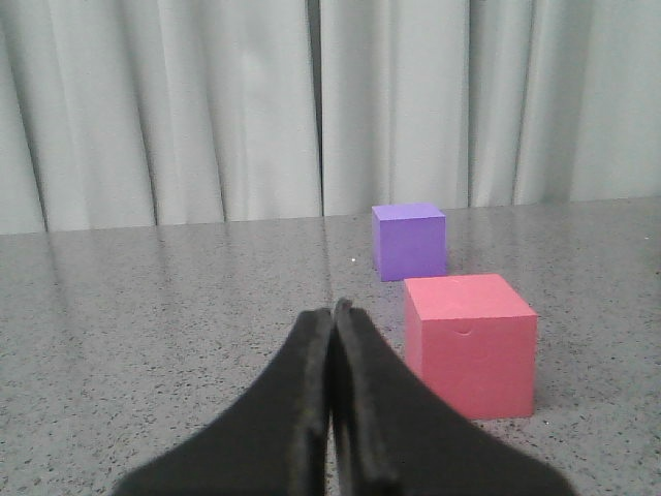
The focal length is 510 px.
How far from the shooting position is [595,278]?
461 millimetres

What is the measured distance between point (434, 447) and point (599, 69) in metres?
0.78

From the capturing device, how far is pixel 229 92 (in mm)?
698

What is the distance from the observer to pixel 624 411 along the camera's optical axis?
27.9cm

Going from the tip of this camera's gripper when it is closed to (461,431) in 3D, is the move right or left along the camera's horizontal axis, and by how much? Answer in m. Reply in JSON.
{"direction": "right", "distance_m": 0.017}

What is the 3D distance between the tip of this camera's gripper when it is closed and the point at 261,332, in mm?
285

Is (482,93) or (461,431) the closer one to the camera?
(461,431)

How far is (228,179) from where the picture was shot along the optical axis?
723 mm

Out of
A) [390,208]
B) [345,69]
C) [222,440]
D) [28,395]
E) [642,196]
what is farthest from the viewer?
[642,196]

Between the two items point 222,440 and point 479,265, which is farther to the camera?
point 479,265

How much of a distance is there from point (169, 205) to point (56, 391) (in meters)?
0.42

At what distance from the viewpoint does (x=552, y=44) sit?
671 mm

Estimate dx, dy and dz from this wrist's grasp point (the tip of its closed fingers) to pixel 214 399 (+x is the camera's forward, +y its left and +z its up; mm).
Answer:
(194, 70, -71)

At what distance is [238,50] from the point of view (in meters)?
0.68

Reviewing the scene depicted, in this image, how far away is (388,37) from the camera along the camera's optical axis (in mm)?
684

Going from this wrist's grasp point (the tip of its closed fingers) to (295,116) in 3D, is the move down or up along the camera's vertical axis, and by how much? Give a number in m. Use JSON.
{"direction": "up", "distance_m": 0.184}

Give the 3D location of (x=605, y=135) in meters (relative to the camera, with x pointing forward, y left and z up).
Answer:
(0.725, -0.387, 0.129)

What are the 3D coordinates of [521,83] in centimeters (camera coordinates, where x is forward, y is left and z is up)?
(68.7, -25.4, 19.3)

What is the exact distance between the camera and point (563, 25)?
671mm

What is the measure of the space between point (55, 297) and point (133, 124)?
0.945 ft

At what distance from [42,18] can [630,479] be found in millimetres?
762

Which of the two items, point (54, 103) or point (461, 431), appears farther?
point (54, 103)

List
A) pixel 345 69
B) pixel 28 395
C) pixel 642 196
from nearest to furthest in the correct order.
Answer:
pixel 28 395 < pixel 345 69 < pixel 642 196

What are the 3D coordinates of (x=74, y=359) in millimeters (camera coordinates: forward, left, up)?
(368, 184, -94)

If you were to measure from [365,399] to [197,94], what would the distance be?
663 mm

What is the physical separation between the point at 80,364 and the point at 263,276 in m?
0.19

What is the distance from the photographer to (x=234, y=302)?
0.45m
